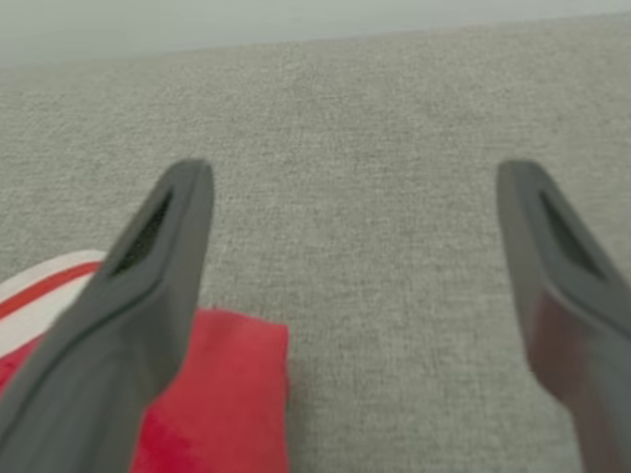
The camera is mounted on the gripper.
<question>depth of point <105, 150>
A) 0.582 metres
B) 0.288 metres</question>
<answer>B)</answer>
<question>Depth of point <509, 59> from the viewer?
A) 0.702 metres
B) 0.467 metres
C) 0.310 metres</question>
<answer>C)</answer>
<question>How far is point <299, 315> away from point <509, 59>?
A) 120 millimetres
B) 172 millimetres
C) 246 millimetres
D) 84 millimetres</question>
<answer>B)</answer>
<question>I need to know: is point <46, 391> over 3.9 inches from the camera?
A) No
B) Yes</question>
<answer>A)</answer>
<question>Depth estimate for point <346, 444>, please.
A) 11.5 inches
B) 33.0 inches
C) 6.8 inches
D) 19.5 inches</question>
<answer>C)</answer>
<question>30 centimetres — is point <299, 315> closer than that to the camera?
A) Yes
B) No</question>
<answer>A)</answer>
